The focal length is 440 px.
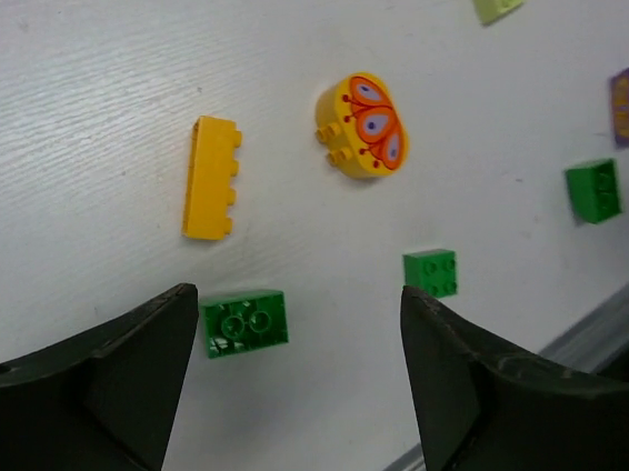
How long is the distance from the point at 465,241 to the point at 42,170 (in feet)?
0.921

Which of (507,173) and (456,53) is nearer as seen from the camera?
(456,53)

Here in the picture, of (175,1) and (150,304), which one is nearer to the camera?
(150,304)

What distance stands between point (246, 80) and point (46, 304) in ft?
0.556

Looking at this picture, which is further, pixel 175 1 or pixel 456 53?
pixel 456 53

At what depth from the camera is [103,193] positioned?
0.239 meters

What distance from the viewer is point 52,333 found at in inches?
9.19

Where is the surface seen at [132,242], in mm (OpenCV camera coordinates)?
(-103, 4, 245)

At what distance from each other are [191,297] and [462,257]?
242 mm

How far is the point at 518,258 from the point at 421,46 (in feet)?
0.599

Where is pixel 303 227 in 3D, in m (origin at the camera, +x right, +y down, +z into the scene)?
(-0.007, -0.005, 0.283)

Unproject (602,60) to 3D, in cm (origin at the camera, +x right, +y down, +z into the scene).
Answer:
(24.7, -15.0, 37.4)

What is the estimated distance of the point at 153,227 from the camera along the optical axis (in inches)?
9.81

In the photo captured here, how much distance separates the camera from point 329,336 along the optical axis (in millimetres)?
295

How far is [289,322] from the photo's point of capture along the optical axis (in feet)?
0.931

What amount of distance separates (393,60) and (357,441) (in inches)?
10.59

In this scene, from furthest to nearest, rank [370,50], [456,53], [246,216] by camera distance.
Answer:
[456,53]
[370,50]
[246,216]

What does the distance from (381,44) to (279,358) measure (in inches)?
8.64

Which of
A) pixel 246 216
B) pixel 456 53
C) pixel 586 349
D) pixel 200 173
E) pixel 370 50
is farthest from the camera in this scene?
pixel 586 349

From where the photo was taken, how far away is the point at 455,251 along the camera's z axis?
1.080 ft

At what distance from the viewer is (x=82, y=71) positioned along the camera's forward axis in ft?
0.758

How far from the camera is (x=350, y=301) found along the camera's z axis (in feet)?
0.982

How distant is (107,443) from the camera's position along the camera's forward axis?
0.086 metres
